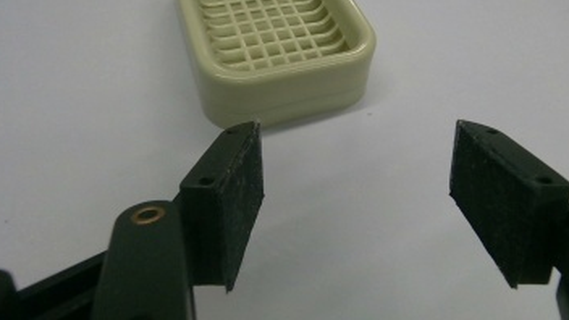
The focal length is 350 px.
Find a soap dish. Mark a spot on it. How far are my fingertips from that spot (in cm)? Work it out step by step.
Where the fingertips would meet: at (351, 149), depth ≈ 11.4 cm
Soap dish: at (272, 21), depth ≈ 19.0 cm
Forward = object depth - fingertip depth = 19.0 - 11.4 = 7.6 cm
Right of the fingertips ≈ -3.6 cm
Down from the fingertips ≈ -6.4 cm
Total distance = sqrt(forward^2 + right^2 + down^2) = sqrt(7.6^2 + (-3.6)^2 + (-6.4)^2) = 10.6 cm
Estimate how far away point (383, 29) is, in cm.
22.3
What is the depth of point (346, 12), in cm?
17.9
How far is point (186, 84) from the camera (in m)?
0.178
